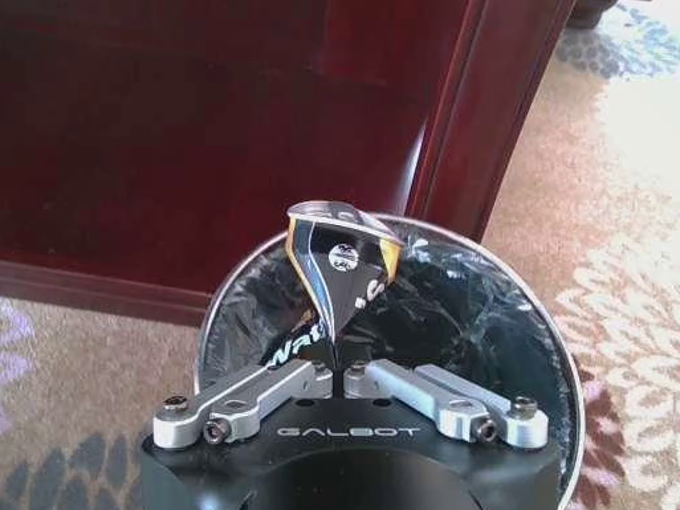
From the viewpoint of this photo, the spot at x=257, y=37 is 74.3 cm away.
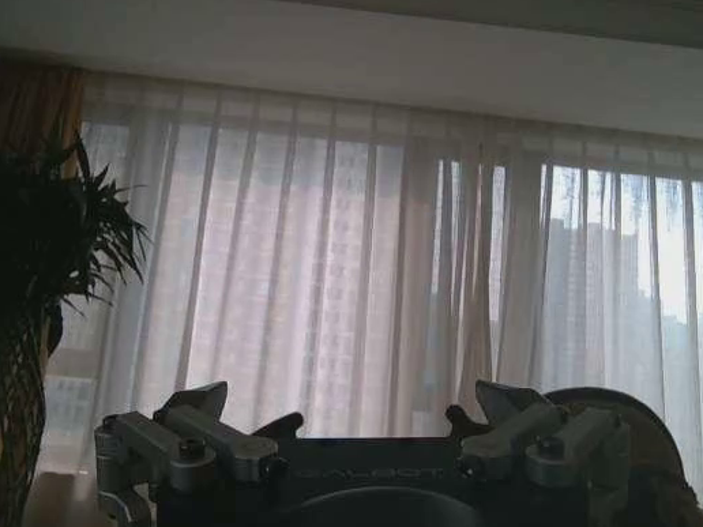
From the viewpoint of this photo, the spot at x=646, y=0 is 182.2 cm away.
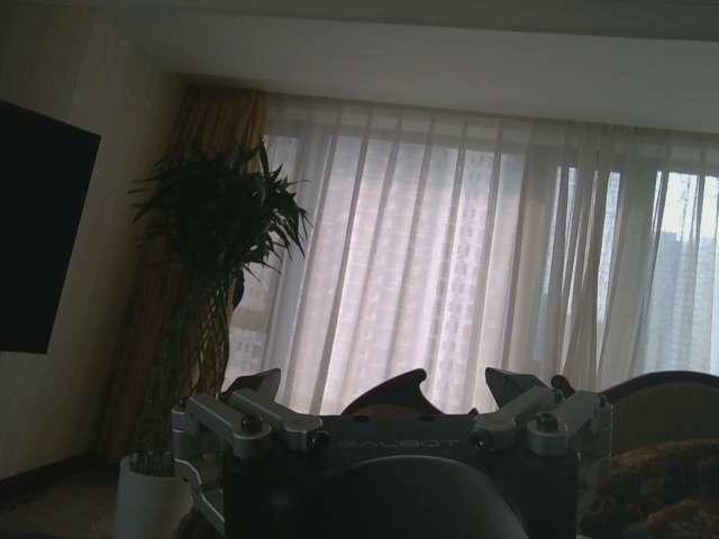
From the viewpoint of this photo, the spot at x=324, y=304 is 250.4 cm away.
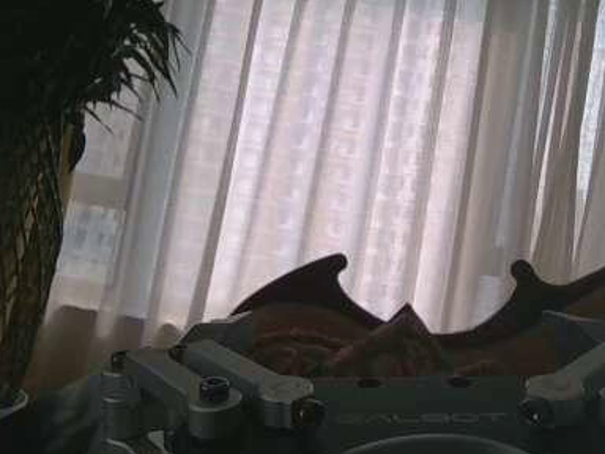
From the viewpoint of this photo, the spot at x=490, y=193 is 237.4 cm away.
